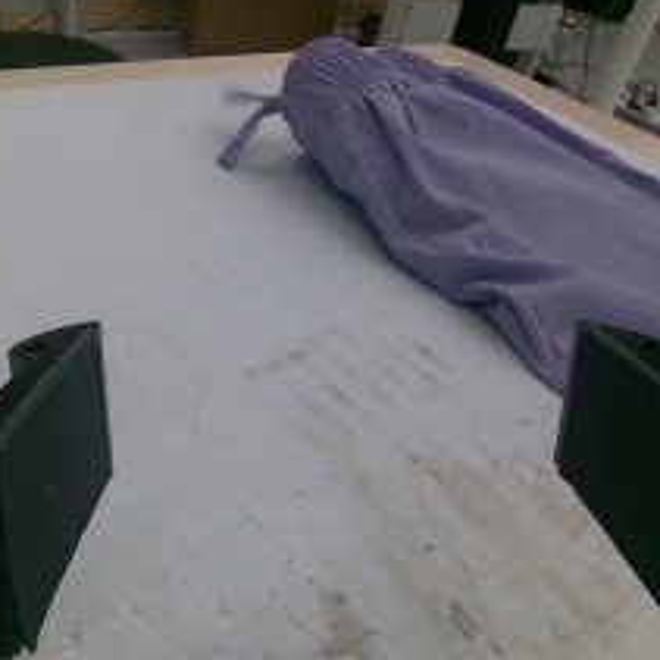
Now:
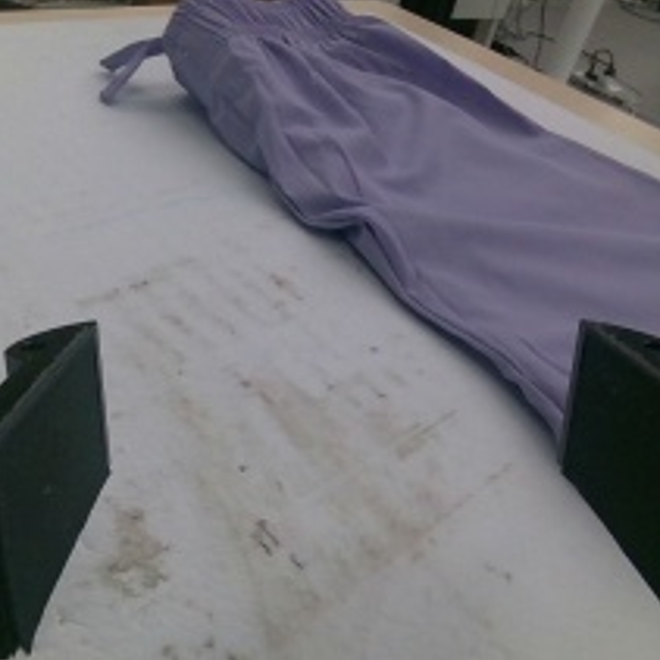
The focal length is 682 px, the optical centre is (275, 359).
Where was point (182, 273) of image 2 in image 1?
[333, 343]
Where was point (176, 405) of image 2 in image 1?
[355, 481]
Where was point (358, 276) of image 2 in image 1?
[496, 345]
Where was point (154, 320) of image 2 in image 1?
[317, 392]
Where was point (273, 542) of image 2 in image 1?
[471, 627]
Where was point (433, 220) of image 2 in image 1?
[569, 290]
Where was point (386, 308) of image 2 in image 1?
[529, 378]
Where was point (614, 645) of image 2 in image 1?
out of view
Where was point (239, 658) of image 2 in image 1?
out of view
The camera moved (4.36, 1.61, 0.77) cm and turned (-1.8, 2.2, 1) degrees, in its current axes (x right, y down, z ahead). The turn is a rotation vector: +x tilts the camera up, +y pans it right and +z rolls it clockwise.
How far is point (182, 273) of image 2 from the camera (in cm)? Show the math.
Match in image 1: (333, 343)
Lens distortion: small
With the camera's turn undone = (333, 343) rotated by (1.8, -2.2, -1) degrees = (306, 321)
Shift in x = 306 - 182 = 124 px
Pixels from centre = 306 - 275 = 31 px
Depth = (focal length * move right - pixels from centre * move ahead) / shift = (682 * 4.36 - 31 * 0.77) / 124 = (2973.52 - 23.87) / 124 = 2949.65 / 124 = 23.8 cm
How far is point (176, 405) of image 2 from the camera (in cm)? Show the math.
Match in image 1: (355, 481)
Lens distortion: small
With the camera's turn undone = (355, 481) rotated by (1.8, -2.2, -1) degrees = (330, 457)
Shift in x = 330 - 176 = 154 px
Pixels from centre = 330 - 275 = 55 px
Depth = (focal length * move right - pixels from centre * move ahead) / shift = (682 * 4.36 - 55 * 0.77) / 154 = (2973.52 - 42.35) / 154 = 2931.17 / 154 = 19.0 cm
